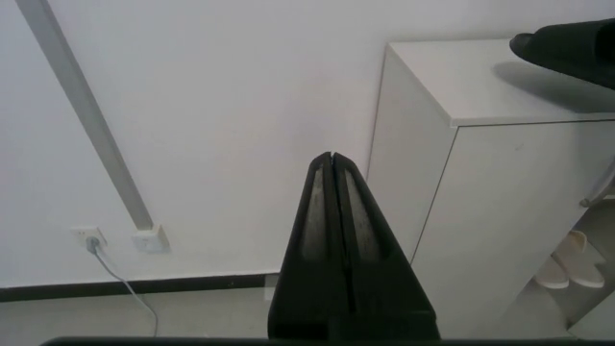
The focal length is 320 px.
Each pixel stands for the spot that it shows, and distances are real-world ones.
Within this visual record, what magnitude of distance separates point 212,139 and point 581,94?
20.94 inches

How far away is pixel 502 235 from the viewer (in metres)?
0.421

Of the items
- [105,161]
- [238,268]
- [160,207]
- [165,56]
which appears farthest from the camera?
[238,268]

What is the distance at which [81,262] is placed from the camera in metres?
0.808

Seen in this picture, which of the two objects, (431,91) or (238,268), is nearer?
(431,91)

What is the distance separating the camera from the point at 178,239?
766 millimetres

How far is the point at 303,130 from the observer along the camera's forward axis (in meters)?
0.589

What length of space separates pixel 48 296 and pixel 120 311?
0.220 m

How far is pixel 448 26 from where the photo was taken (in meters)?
0.492

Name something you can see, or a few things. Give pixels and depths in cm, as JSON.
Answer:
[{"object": "cabinet", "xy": [500, 202], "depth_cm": 37.3}]

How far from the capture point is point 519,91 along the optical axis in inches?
13.38

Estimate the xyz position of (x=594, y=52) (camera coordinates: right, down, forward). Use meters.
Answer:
(0.244, -0.105, 0.269)

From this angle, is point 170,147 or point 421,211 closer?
point 421,211

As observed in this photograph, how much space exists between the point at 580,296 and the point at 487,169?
22.47 inches

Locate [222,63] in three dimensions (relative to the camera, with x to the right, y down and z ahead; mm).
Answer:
(-133, -178, 503)

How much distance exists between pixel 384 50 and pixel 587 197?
0.336 m

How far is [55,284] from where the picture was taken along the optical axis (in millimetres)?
859

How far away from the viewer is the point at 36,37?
0.452 m
